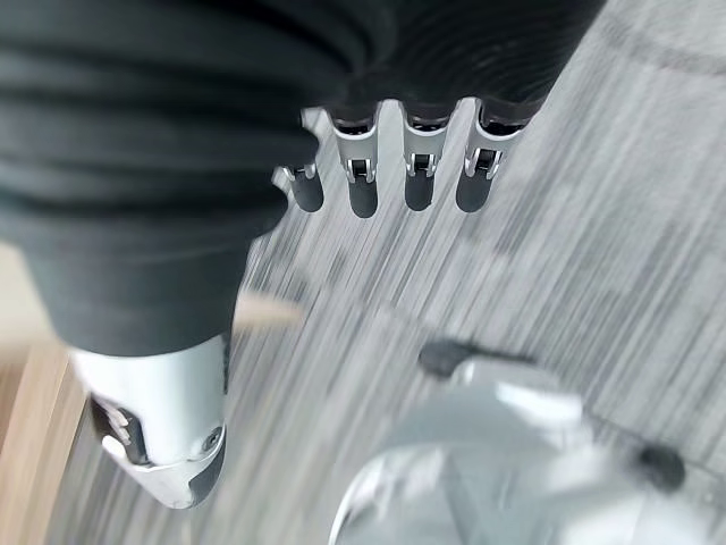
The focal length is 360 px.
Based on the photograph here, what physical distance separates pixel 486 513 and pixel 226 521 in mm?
685

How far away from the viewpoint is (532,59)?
0.231 ft

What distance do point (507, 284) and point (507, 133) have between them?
0.473 meters

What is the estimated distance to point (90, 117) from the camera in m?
0.043

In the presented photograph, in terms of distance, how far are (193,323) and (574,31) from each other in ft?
0.289

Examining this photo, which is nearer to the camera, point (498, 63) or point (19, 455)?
point (498, 63)

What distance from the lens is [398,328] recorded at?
0.604 metres

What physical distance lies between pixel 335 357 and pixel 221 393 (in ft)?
1.856

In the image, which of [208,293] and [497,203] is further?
[497,203]

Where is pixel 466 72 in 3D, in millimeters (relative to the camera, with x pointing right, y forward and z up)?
(24, 71, 43)

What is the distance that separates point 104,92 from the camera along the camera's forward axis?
4.3 centimetres

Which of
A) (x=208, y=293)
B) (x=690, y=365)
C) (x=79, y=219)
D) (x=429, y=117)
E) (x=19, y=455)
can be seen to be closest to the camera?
(x=79, y=219)

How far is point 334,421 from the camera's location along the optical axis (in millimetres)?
644

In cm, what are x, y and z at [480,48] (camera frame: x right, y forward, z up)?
(2.4, 6.5, 4.4)

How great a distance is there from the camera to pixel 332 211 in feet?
2.081

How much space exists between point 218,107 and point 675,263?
0.646 meters

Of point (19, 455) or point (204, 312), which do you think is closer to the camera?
point (204, 312)

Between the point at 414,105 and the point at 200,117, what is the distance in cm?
6.4

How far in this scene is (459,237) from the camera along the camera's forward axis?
22.28 inches

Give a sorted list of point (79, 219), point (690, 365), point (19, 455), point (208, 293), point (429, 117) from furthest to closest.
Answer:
point (19, 455), point (690, 365), point (429, 117), point (208, 293), point (79, 219)

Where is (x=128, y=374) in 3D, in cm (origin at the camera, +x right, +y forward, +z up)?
(-3.7, 6.2, -1.4)

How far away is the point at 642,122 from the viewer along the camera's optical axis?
49.4cm

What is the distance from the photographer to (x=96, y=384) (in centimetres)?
6.2
